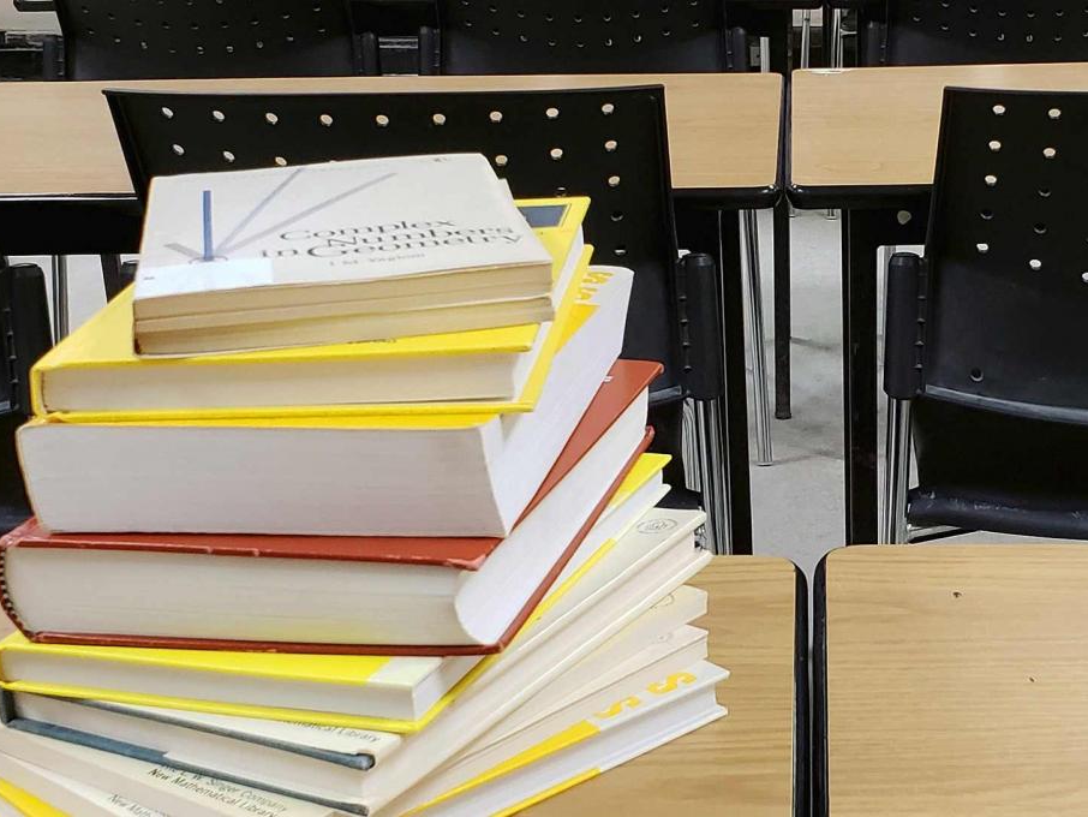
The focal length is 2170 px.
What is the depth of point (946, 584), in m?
1.01
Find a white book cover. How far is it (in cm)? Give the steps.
Location: (328, 227)
Endpoints: (144, 239), (520, 216)
Apparent size = √((520 − 144)² + (239 − 216)²) = 377 px
Actual size ≈ 14.5 cm
Distance from the camera = focal length × actual size / apparent size = 2170 × 14.5 / 377 = 83.5 cm
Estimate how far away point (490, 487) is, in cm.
77.6
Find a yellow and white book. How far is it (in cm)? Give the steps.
Location: (330, 458)
Endpoints: (36, 505), (590, 400)
Apparent size = √((590 − 36)² + (505 − 400)²) = 564 px
Actual size ≈ 20.4 cm
Distance from the camera = focal length × actual size / apparent size = 2170 × 20.4 / 564 = 78.5 cm
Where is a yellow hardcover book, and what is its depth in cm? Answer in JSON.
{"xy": [286, 668], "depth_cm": 80.1}
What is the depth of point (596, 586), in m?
0.88
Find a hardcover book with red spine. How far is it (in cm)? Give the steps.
Location: (303, 573)
Endpoints: (21, 625), (661, 493)
Apparent size = √((661 − 21)² + (625 − 493)²) = 653 px
Actual size ≈ 24.4 cm
Distance from the camera = focal length × actual size / apparent size = 2170 × 24.4 / 653 = 81.1 cm
